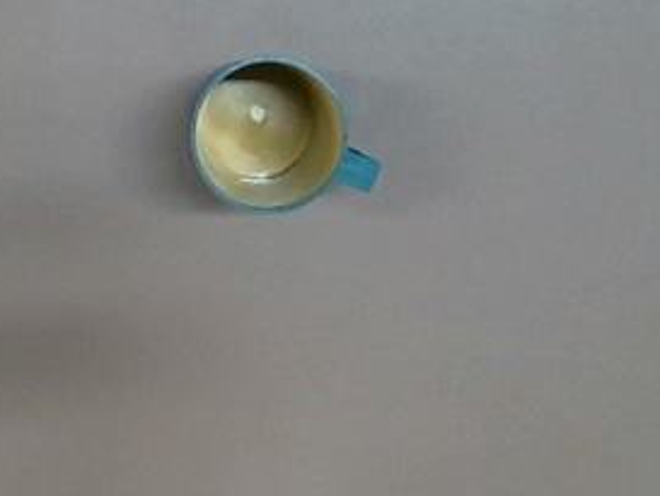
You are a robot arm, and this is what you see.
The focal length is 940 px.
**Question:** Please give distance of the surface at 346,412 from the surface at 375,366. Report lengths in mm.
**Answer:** 36 millimetres

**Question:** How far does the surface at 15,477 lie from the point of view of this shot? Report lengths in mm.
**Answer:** 602 millimetres

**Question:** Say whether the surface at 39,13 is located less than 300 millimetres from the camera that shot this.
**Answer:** no

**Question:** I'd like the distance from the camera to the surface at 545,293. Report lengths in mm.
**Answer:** 626 millimetres

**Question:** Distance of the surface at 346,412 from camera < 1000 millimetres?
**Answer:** yes

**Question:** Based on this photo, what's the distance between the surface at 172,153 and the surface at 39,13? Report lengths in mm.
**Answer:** 118 millimetres

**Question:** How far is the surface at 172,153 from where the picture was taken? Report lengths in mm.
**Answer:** 572 millimetres

